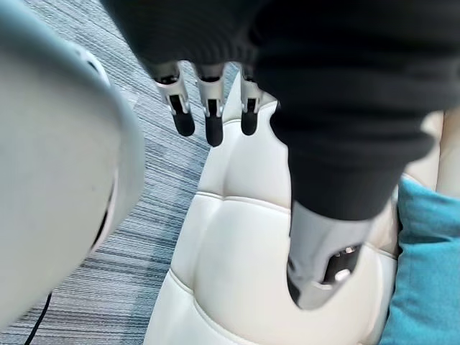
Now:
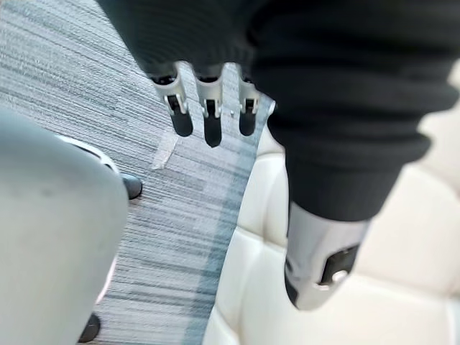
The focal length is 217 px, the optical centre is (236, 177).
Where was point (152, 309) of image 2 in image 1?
[100, 276]
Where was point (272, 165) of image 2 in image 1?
[234, 130]
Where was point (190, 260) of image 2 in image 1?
[145, 227]
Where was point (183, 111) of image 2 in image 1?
on the gripper
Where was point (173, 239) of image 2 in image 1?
hidden
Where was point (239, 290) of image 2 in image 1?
[196, 246]
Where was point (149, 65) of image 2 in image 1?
on the gripper
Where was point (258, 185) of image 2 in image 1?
[219, 150]
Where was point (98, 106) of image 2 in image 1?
hidden
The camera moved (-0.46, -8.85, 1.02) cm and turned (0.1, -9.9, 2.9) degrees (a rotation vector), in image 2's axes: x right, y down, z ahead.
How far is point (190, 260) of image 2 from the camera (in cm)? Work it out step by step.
Same point in image 1: (145, 227)
Lens distortion: small
Corrected for the turn = (145, 227) rotated by (-0.1, 9.9, -2.9) degrees = (189, 228)
Shift in y = 228 − 260 = -32 px
Pixels from centre = 228 − 177 = 51 px
Depth = (focal length × move down − pixels from centre × move ahead) ÷ shift = (217 × (-8.85) − 51 × 1.02) ÷ (-32) = (-1920.45 − 52.02) ÷ (-32) = -1972.47 ÷ (-32) = 61.6 cm
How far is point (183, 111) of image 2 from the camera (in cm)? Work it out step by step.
Same point in image 1: it moves with the camera, so can't triangulate
Depth ≈ 16.2 cm
